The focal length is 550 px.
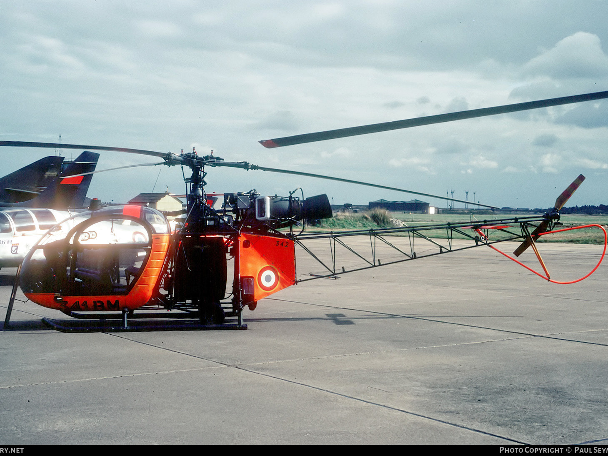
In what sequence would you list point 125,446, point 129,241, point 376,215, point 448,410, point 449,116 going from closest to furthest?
1. point 125,446
2. point 448,410
3. point 449,116
4. point 129,241
5. point 376,215

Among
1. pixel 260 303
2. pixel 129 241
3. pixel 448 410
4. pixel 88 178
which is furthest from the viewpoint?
pixel 88 178

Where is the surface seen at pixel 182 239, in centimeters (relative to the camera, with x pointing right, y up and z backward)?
(-202, -18, -918)

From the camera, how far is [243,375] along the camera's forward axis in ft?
20.1

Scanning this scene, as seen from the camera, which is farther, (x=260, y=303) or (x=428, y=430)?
(x=260, y=303)

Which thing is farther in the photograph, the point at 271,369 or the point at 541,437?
the point at 271,369

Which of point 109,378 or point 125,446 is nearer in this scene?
point 125,446

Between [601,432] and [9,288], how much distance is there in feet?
47.2

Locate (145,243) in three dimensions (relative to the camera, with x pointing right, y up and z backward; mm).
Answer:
(-2661, -262, -9247)

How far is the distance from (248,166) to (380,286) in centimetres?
745

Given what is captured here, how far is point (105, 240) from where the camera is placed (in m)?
12.5

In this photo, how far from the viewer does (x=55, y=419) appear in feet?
15.2

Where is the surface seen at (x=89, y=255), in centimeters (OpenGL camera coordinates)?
(-366, -47, -941)

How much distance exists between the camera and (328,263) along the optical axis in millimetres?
21968

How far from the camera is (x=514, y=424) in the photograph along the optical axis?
4.64 metres

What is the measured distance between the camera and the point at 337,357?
706cm

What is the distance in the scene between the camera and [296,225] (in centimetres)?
961

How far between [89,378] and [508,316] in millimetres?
7475

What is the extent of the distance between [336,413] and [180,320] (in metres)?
5.48

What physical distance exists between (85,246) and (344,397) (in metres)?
5.44

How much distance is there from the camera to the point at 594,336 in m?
8.39

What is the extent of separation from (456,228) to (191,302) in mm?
5413

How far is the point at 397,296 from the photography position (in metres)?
13.1
